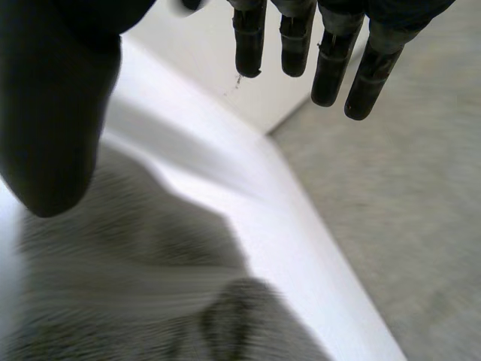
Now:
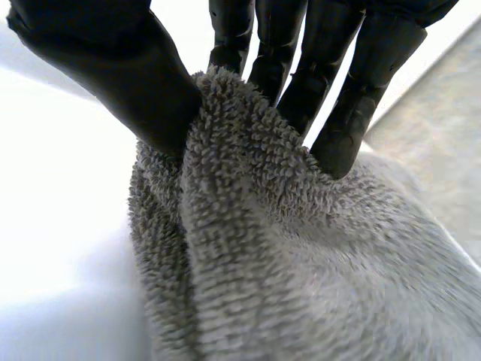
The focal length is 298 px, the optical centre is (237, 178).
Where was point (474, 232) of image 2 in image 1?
[339, 219]
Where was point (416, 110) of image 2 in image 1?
[312, 116]
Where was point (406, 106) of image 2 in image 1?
[305, 111]
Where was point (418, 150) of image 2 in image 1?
[309, 150]
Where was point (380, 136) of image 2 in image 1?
[281, 136]
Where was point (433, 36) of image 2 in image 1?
hidden
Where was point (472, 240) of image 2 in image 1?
[337, 225]
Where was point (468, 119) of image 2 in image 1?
[346, 128]
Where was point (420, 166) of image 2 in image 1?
[309, 163]
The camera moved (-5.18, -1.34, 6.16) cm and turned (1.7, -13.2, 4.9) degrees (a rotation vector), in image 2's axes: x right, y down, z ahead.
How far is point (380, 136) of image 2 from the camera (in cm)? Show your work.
In image 1: (281, 136)
Lens distortion: small
With the camera's turn undone = (281, 136) rotated by (-1.7, 13.2, -4.9) degrees = (351, 136)
Parallax in x = 351 - 380 = -29 px
Pixels from centre = 351 - 237 = 114 px
Depth = (focal length * move right - pixels from centre * move ahead) / parallax = (298 * (-5.18) - 114 * 6.16) / (-29) = (-1543.64 - 702.24) / (-29) = -2245.88 / (-29) = 77.4 cm
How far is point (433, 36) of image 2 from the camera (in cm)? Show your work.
In image 1: hidden, so can't triangulate
Depth by eye ≈ 67.7 cm
